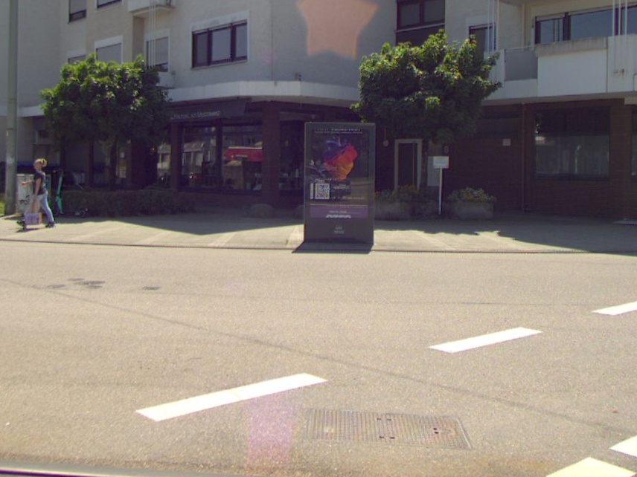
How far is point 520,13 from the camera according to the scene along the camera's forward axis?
22908mm

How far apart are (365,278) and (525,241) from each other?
6241 mm

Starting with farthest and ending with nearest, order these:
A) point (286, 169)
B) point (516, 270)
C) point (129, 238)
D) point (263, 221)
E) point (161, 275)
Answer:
point (286, 169) → point (263, 221) → point (129, 238) → point (516, 270) → point (161, 275)

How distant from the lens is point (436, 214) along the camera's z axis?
1999 cm

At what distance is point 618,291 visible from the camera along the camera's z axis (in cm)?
975

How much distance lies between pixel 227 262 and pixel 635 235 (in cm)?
985

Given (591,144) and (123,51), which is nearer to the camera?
(591,144)

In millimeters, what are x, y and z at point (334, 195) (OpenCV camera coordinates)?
(292, -823, 14811)

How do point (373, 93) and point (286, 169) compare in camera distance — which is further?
point (286, 169)

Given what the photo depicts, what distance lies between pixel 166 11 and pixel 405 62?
10.4 metres

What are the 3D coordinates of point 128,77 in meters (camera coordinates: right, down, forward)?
(-5.31, -4.30, 19.90)

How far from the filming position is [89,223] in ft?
57.8

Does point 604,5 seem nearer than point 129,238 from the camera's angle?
No

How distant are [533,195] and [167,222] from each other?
1147cm

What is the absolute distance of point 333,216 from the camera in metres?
14.9

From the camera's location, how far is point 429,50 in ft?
63.9

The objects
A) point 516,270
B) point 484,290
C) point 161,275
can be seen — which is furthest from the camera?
point 516,270

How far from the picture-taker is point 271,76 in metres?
22.1

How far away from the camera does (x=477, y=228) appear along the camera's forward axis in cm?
1761

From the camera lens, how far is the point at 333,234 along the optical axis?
14.9m

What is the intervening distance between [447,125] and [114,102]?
348 inches

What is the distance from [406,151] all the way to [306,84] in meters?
6.84

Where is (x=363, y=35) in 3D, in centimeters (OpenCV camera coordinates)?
(152, -668, 2493)
